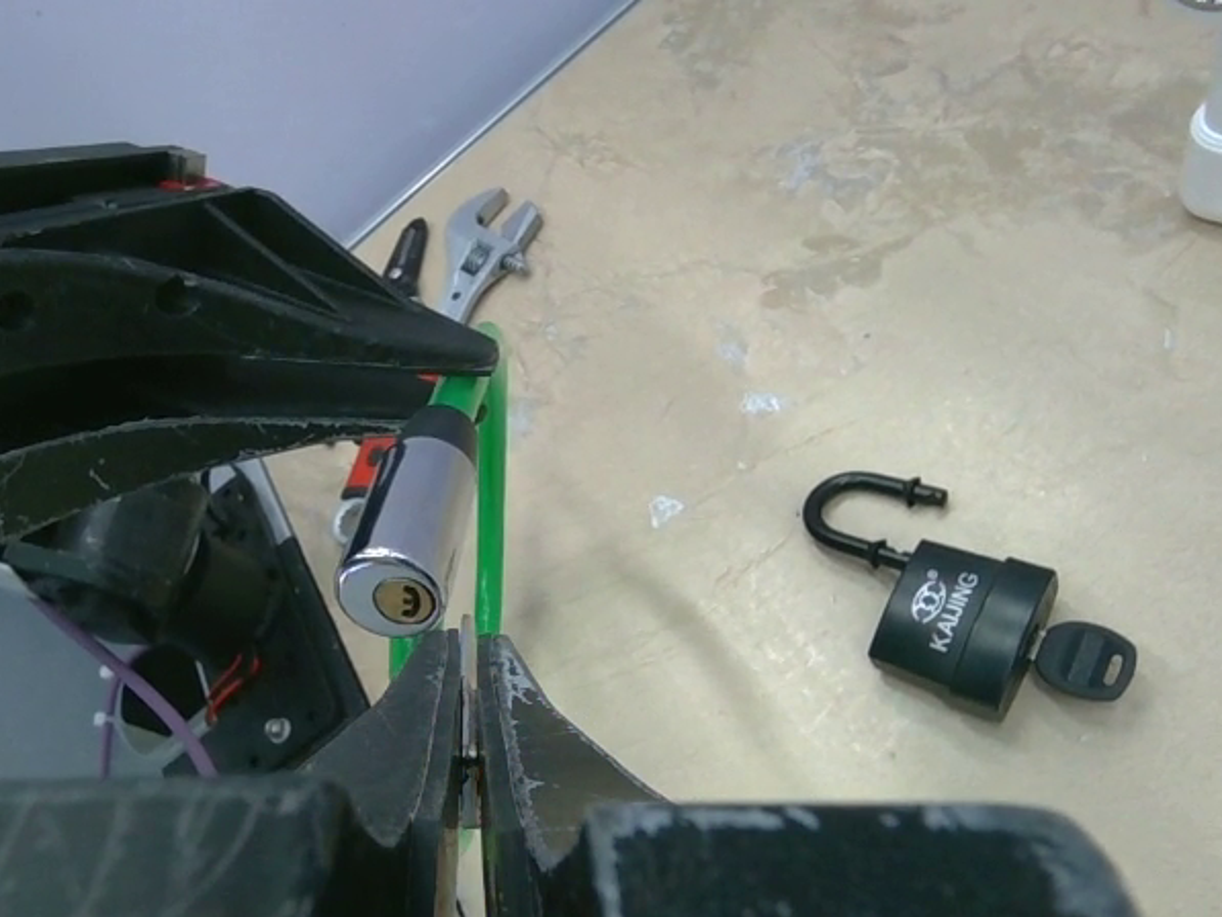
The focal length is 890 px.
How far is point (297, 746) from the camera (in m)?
0.460
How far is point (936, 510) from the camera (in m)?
0.366
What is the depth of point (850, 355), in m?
0.417
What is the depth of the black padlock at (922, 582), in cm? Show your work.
True size ≈ 9.4 cm
Opposite edges: (810, 531), (1039, 635)
Size in the image = sqrt((1039 - 810)^2 + (635 - 531)^2) = 252 px
Distance = focal length * true size / size in the image = 890 * 9.4 / 252 = 33.2 cm
